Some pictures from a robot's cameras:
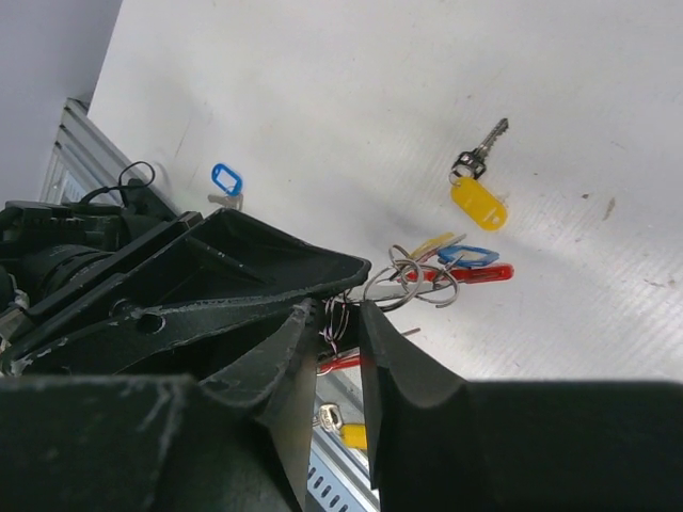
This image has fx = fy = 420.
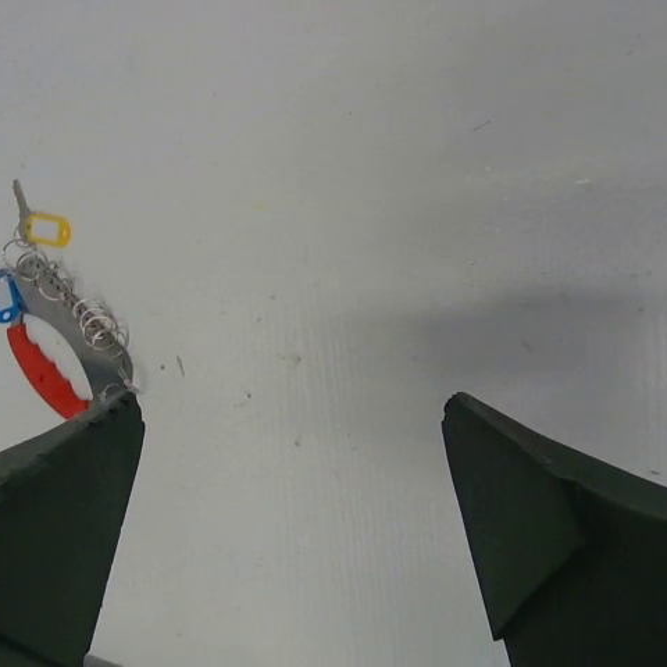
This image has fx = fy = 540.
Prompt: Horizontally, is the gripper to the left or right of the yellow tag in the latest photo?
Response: right

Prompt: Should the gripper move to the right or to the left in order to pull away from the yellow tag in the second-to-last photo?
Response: left

